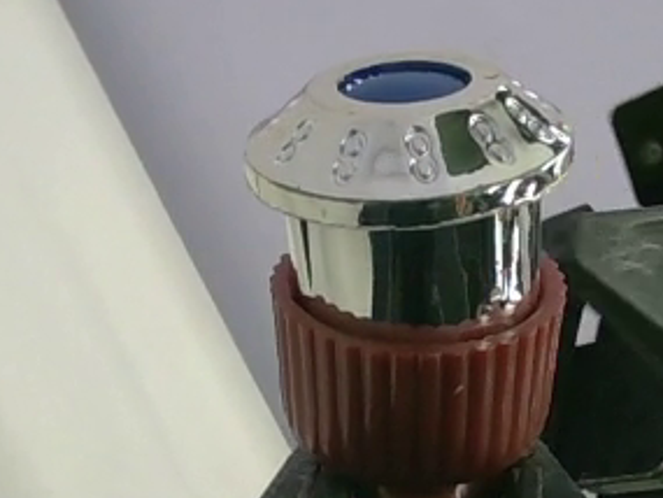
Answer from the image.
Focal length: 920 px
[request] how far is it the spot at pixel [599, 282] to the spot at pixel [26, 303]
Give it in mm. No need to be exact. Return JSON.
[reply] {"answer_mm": 417}
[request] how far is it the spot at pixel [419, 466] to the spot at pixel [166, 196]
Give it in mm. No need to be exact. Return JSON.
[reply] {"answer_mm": 773}
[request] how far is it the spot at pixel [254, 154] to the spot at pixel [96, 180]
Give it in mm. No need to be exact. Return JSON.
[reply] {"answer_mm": 618}
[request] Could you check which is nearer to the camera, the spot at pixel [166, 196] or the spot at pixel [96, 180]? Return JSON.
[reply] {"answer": "spot at pixel [96, 180]"}
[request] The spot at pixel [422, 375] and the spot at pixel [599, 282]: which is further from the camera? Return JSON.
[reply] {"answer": "spot at pixel [599, 282]"}
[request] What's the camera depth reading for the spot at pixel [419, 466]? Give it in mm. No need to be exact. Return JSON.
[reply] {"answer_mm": 108}
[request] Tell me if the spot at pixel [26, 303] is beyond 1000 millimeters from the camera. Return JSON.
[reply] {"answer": false}
